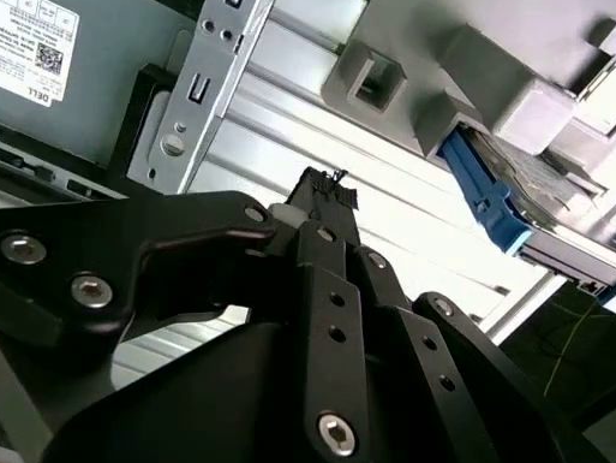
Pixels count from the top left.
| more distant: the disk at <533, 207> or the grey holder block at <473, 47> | The grey holder block |
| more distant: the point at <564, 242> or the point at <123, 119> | The point at <564, 242> |
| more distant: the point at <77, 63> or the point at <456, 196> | The point at <456, 196> |
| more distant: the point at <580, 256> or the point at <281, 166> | The point at <281, 166> |
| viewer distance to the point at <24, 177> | 20.6 centimeters |
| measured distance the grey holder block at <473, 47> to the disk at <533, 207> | 11.1 centimeters |
